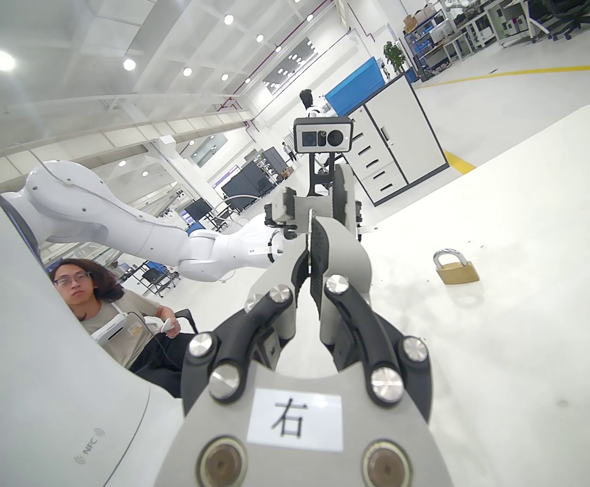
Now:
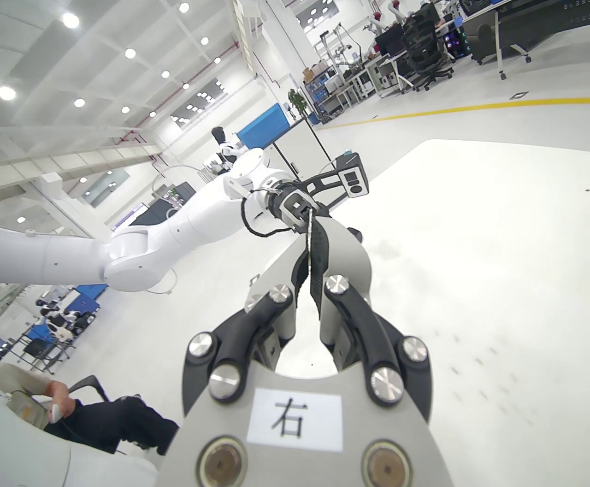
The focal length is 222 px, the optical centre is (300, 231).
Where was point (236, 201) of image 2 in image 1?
moved
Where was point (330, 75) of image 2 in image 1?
[437, 22]
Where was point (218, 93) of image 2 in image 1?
[308, 54]
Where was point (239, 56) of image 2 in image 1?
[333, 10]
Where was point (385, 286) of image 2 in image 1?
[522, 311]
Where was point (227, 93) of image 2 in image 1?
[318, 53]
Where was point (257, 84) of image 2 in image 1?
[350, 39]
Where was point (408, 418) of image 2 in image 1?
on the gripper
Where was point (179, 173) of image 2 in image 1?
[268, 138]
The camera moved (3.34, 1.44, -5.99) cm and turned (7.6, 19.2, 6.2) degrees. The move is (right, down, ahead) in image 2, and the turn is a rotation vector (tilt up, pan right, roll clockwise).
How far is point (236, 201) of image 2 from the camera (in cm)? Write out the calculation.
Same point in image 1: it moved, so can't triangulate
Depth ≈ 40.8 cm
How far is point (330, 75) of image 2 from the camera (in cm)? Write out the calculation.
Same point in image 1: (437, 22)
Lens distortion: too large to triangulate
Depth ≈ 567.3 cm
